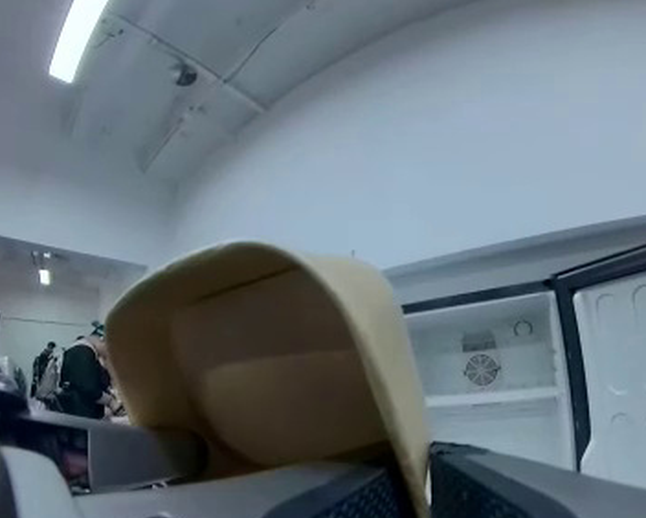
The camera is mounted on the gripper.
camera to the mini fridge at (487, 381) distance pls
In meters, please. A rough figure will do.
Estimated at 0.55 meters.
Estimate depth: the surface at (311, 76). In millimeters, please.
Around 1995 millimeters.
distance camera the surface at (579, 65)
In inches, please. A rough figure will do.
Roughly 31 inches.
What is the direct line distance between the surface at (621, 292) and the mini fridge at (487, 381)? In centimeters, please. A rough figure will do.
42 centimeters or so.
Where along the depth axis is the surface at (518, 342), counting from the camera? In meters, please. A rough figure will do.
0.52 meters, roughly.
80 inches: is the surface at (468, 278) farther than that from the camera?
No.
